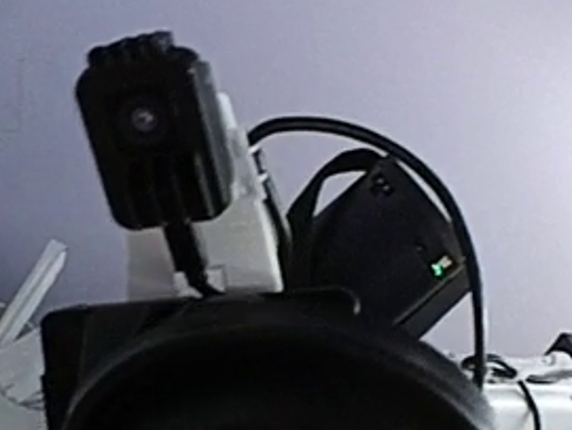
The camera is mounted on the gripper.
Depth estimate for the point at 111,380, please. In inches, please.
5 in

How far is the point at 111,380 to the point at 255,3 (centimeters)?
70 cm

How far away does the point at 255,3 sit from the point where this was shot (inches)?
30 in

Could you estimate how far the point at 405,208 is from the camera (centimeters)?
27 cm

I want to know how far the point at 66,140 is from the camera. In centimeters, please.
81 cm

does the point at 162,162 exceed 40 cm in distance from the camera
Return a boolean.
false

